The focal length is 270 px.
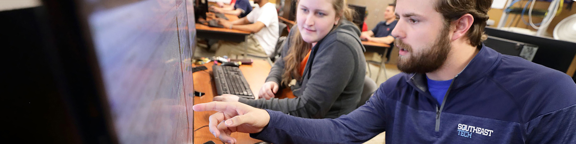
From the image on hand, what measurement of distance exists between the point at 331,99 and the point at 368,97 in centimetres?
28

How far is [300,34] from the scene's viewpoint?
4.49 feet

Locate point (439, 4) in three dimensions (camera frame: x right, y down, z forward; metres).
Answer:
(0.44, -0.20, 0.78)

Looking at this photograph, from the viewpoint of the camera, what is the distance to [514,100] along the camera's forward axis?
0.75 metres

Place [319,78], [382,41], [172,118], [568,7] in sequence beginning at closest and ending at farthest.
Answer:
[172,118] → [319,78] → [568,7] → [382,41]

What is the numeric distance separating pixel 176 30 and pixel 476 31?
854mm

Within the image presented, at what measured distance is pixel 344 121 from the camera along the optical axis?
969 mm

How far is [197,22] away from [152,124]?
104 inches

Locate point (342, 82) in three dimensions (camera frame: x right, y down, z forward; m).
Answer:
(0.22, 0.04, 1.07)

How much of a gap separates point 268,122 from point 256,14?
2.26m

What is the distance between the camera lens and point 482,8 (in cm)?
84

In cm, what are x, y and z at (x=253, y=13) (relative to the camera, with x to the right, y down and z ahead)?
(-38, -64, 299)

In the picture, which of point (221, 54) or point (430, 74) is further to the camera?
point (221, 54)

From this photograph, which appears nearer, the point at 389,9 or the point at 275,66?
the point at 275,66

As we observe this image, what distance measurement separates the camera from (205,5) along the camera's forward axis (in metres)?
2.82

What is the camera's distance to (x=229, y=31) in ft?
8.46

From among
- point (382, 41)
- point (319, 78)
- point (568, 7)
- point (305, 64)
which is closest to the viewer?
point (319, 78)

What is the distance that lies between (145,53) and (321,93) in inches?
34.2

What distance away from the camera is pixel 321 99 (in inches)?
42.0

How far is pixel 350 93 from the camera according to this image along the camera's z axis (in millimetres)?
1213

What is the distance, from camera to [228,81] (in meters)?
1.31

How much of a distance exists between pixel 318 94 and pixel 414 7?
0.46 meters

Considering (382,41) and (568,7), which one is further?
(382,41)
